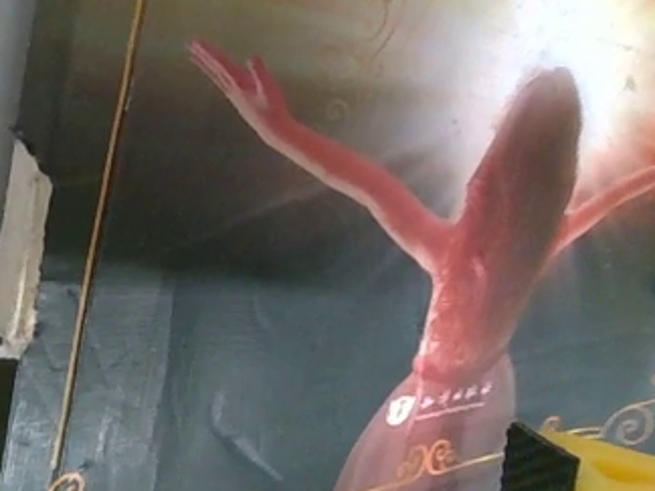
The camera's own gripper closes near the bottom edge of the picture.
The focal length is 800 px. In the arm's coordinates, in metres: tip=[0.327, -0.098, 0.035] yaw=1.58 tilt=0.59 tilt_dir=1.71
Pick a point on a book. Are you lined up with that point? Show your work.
Book: pixel (451, 1)
Where the gripper would land: (223, 455)
Error right in the image ≈ 0.032 m
Error up in the image ≈ 0.051 m
Image right, in the arm's axes = (cos(yaw), sin(yaw)) = (cos(1.58), sin(1.58)) = (-0.009, 1.000)
Image up, in the arm's axes = (-sin(yaw), cos(yaw)) = (-1.000, -0.009)
Move = error right * image right + error up * image up = 0.032 * (-0.009, 1.000) + 0.051 * (-1.000, -0.009) = (-0.051, 0.032) m
Goal = tip + move = (0.327, -0.098) + (-0.051, 0.032) = (0.276, -0.066) m
Length of the move = sqrt((-0.051)^2 + 0.032^2) = 0.060 m
Lined up (within 0.02 m)? 0.060 >= 0.02, so no
